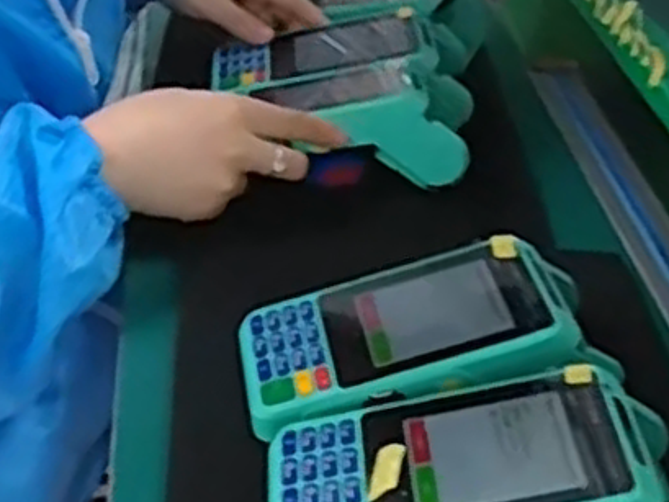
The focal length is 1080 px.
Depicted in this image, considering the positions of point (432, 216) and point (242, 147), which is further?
point (432, 216)

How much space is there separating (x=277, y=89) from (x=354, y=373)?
26.4 cm

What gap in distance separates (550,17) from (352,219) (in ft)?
1.015

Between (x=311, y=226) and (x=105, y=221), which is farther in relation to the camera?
(x=311, y=226)

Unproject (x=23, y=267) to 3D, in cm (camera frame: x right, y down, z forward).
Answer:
(-15.8, 0.8, 54.6)

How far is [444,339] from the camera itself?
0.488 metres

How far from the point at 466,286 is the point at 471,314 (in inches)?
0.75

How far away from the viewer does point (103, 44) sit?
695mm

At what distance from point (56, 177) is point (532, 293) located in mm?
235

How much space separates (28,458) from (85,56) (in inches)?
9.45

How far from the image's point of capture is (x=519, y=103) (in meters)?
0.774

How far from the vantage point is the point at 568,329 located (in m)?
0.478

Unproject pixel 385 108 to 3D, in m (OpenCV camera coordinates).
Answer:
(0.029, -0.082, 0.621)

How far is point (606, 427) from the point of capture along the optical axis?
431 mm

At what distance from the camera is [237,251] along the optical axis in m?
0.594

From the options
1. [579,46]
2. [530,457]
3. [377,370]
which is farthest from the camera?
[579,46]

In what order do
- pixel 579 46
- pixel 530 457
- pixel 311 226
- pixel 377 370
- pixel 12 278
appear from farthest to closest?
pixel 579 46
pixel 311 226
pixel 12 278
pixel 377 370
pixel 530 457

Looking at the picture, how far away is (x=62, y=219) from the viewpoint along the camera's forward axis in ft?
1.736

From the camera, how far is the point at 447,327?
0.493m

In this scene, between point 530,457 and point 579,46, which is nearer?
point 530,457

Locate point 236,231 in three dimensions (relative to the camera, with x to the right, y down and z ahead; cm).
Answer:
(-5.5, -1.1, 60.2)

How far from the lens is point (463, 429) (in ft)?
1.458

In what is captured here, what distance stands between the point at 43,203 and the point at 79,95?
0.437ft
